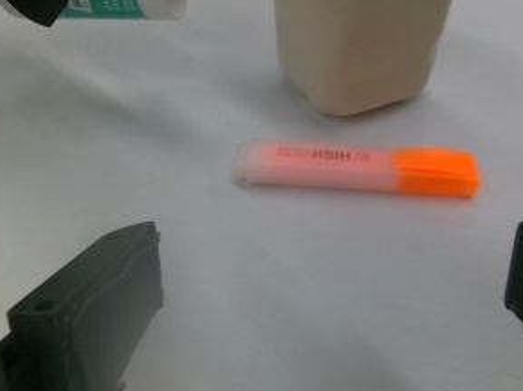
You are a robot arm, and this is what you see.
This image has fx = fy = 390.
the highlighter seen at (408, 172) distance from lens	19.0 cm
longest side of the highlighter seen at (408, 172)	11.9 cm
